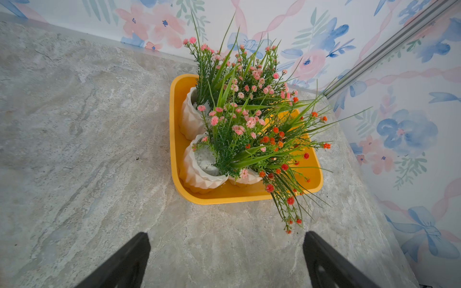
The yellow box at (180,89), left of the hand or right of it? It's left for the yellow box at (180,89).
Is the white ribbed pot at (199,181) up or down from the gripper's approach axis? It's down in the gripper's frame.
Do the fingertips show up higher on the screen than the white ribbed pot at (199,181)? No.
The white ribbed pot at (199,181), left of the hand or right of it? It's left for the white ribbed pot at (199,181).
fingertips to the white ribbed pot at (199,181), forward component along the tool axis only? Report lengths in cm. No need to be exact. 14 centimeters in the pointing direction.
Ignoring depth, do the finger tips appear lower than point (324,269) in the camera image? No.
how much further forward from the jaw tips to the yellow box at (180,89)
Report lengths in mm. Approximately 272 millimeters.
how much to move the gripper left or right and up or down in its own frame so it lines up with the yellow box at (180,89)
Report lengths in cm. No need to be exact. The gripper should go 9 centimeters to the left and 4 centimeters up.
